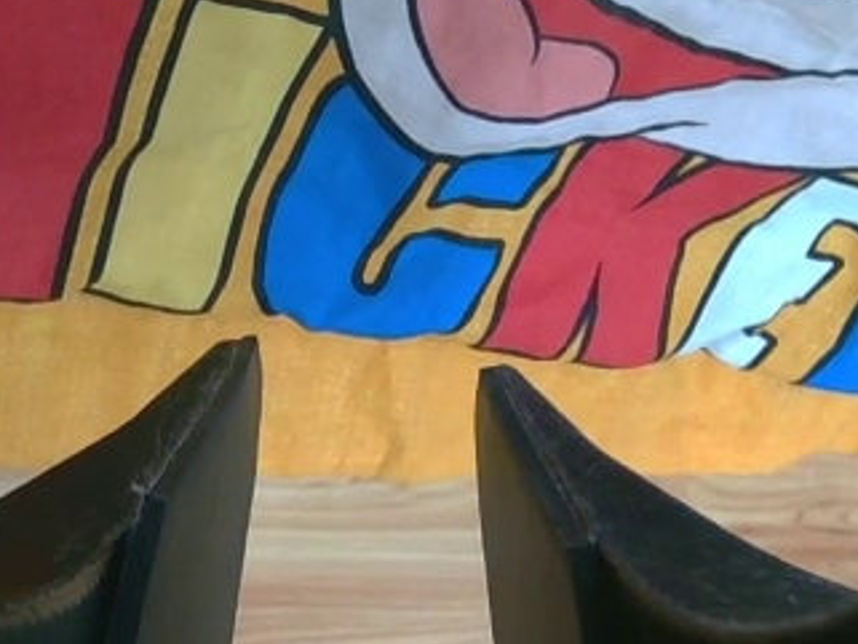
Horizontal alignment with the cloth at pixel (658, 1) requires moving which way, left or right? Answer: right
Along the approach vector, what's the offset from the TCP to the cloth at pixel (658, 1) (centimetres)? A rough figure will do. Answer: 7
